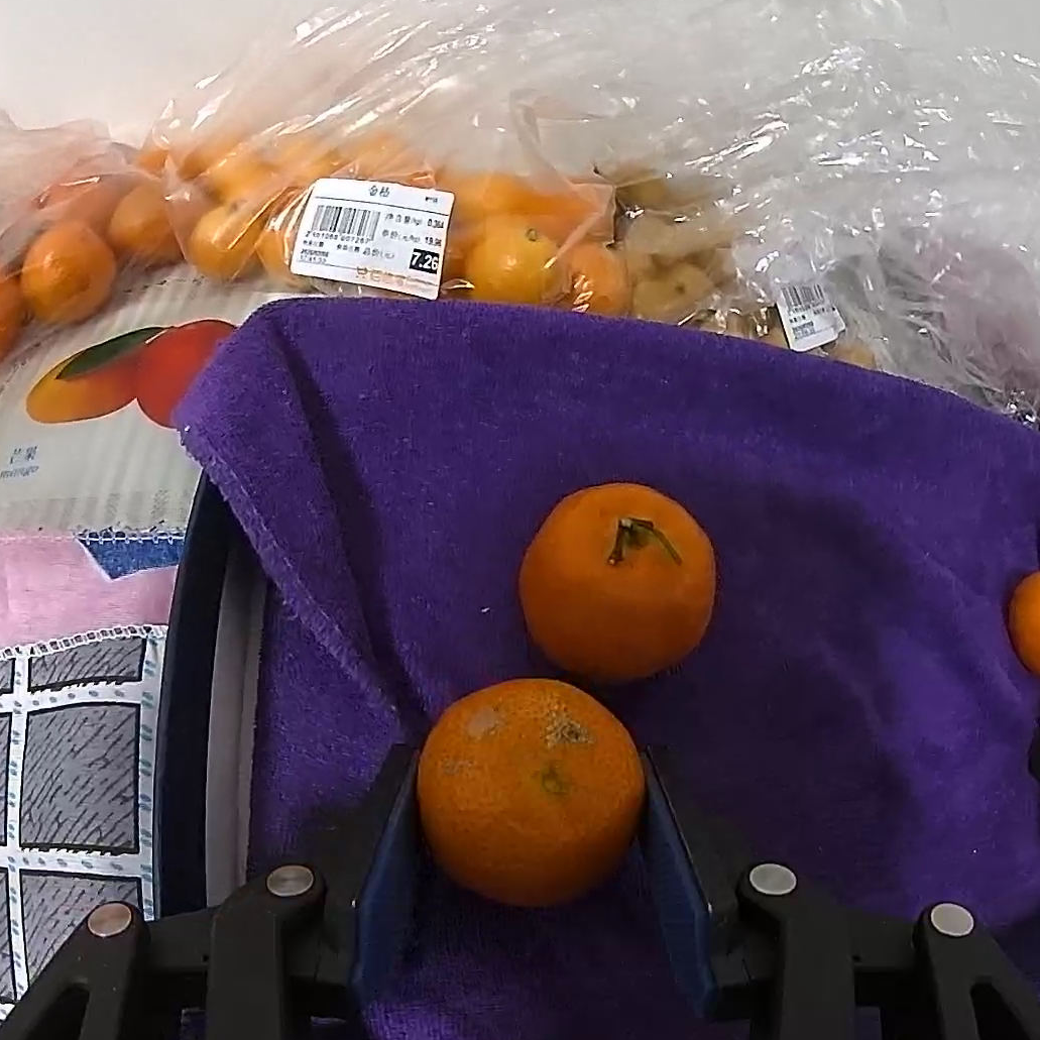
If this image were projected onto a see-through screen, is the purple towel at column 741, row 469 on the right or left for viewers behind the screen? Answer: left
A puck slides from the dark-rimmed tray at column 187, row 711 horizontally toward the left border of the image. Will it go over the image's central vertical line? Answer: no
